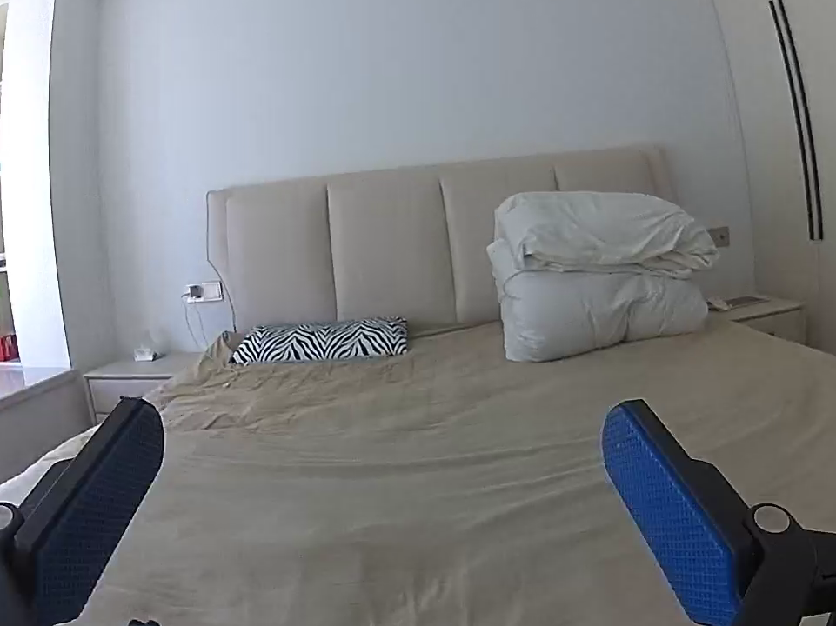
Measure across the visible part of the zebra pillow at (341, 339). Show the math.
Physical size ≈ 61.6 cm
Edge pixels: (236, 346), (407, 335)
Size in the image = √((407 − 236)² + (346 − 335)²) = 171 px
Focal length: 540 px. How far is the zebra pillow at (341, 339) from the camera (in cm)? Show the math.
Distance from the camera = focal length × physical size ÷ size in the image = 540 × 61.6 ÷ 171 = 194.5 cm
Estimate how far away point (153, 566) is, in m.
0.58
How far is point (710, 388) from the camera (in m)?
0.96
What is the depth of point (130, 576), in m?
0.55
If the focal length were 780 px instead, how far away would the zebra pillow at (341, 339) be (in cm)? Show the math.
Distance from the camera = focal length × physical size ÷ size in the image = 780 × 61.6 ÷ 171 = 281.0 cm
